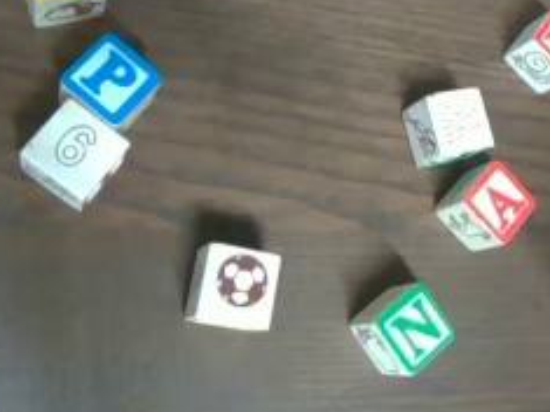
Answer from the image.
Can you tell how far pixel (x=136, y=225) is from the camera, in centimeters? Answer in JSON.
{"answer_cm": 33.5}
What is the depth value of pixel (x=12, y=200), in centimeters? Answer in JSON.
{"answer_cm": 32.3}
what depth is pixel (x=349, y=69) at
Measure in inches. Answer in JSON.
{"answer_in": 14.8}
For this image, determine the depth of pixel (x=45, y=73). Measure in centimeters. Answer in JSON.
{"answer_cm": 33.5}
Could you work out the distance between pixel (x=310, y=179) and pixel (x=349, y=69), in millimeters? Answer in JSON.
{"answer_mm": 61}
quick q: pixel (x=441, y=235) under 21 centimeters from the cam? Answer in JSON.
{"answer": false}
